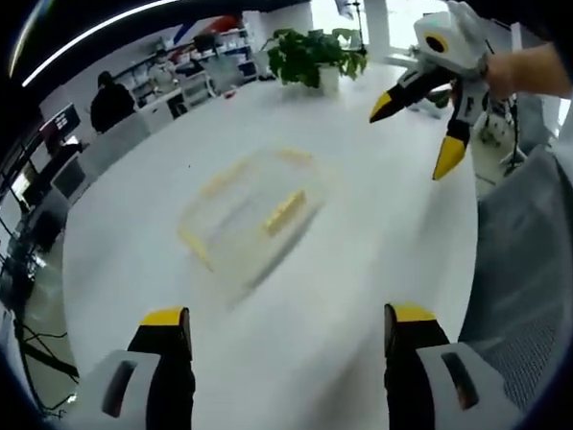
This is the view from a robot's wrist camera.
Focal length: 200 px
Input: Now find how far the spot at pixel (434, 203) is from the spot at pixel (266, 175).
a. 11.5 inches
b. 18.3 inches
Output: a.
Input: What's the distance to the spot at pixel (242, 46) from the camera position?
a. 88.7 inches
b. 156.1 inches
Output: b.
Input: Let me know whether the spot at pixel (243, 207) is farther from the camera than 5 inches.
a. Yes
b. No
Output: a.
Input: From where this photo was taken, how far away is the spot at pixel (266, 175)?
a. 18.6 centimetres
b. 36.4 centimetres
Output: b.
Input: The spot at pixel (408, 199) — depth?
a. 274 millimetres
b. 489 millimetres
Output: a.
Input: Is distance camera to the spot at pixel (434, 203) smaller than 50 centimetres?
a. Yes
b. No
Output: a.
